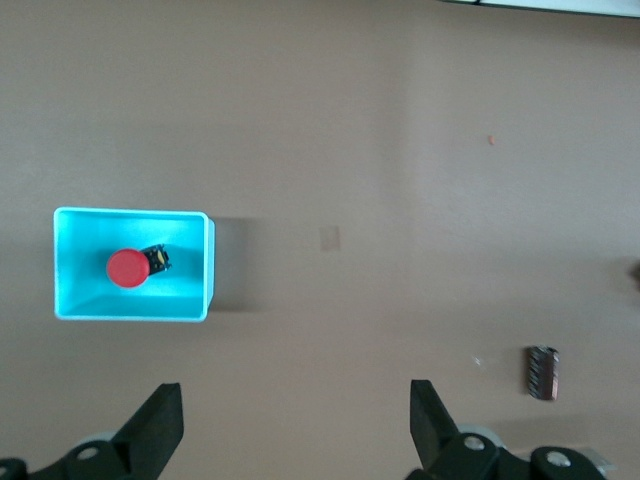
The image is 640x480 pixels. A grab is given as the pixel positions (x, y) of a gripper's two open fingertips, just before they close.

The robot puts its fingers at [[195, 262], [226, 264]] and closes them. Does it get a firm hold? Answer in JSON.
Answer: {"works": true}

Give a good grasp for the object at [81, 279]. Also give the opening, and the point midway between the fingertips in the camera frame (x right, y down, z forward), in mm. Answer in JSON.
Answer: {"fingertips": [[147, 297], [147, 322]], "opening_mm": 28, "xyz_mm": [-195, 73, 429]}

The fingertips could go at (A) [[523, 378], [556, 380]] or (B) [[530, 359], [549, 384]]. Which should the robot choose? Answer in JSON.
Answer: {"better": "A", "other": "slips"}

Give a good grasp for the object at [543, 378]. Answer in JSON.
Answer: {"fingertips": [[539, 341], [539, 402]]}

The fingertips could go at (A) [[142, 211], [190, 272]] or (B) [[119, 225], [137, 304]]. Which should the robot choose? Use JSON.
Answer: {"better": "B", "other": "misses"}

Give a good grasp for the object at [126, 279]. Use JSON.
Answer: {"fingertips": [[127, 236], [150, 291]]}

